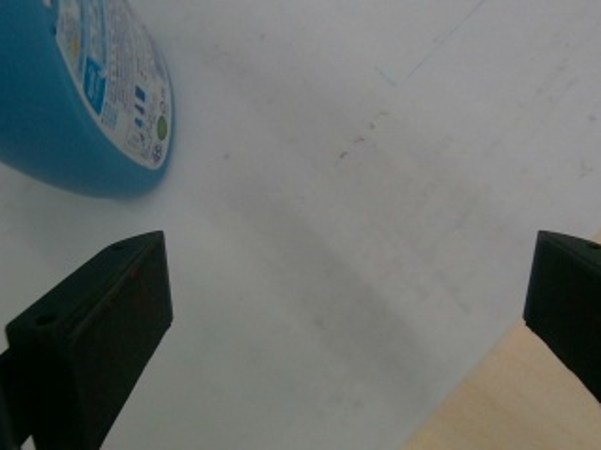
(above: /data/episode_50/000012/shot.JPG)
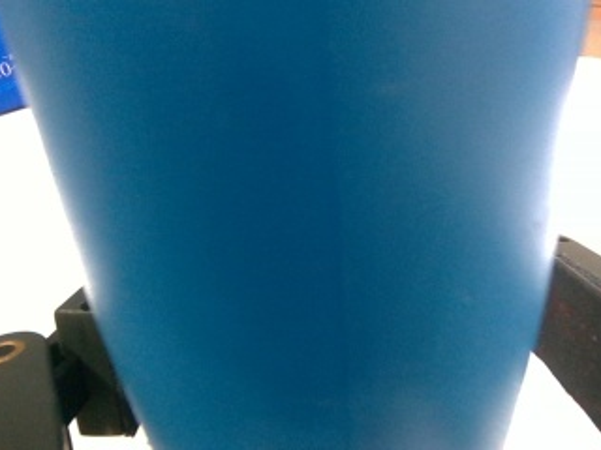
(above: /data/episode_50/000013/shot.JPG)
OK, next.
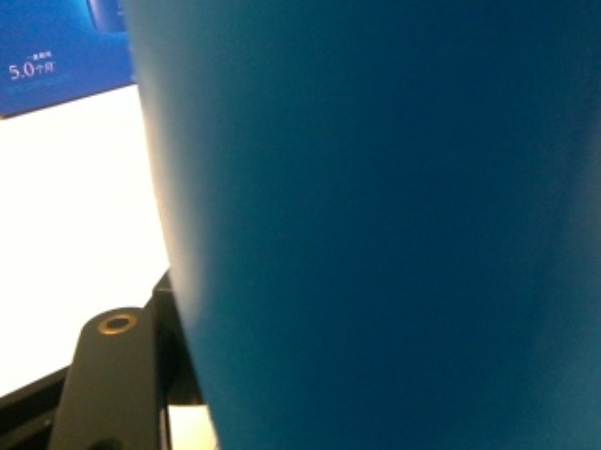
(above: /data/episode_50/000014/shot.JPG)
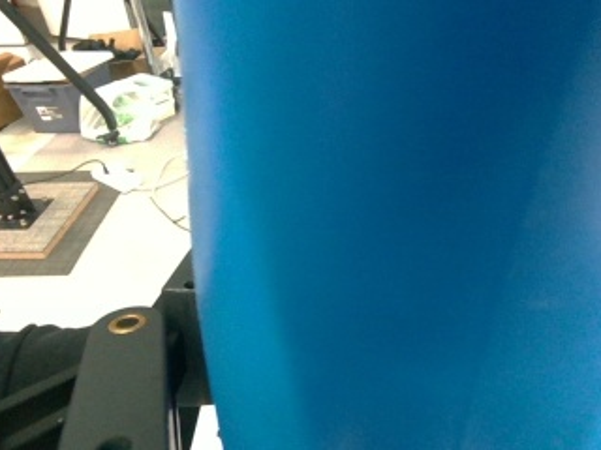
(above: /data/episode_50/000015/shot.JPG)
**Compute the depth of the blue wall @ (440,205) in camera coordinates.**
Approximately 4.5 cm.

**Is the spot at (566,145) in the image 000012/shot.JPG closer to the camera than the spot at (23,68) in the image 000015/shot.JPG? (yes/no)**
Yes.

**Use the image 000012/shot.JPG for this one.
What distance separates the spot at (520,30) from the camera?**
Approximately 20.7 cm.

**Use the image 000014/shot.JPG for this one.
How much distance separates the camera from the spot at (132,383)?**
Approximately 6.6 cm.

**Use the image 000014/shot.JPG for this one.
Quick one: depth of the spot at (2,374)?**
Approximately 12.9 cm.

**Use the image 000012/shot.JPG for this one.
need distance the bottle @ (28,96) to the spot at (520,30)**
Approximately 22.1 cm.

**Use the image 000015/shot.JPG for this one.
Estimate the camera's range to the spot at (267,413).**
Approximately 6.2 cm.

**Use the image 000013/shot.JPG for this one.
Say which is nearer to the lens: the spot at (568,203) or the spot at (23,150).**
The spot at (568,203).

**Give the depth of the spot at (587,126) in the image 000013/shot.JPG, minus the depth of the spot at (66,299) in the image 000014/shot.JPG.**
8.2 cm.

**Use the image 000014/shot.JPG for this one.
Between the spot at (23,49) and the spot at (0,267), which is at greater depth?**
The spot at (23,49).

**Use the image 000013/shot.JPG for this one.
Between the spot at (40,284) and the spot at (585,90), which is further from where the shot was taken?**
The spot at (585,90).

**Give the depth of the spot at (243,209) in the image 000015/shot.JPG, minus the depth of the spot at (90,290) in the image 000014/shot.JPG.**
-10.7 cm.

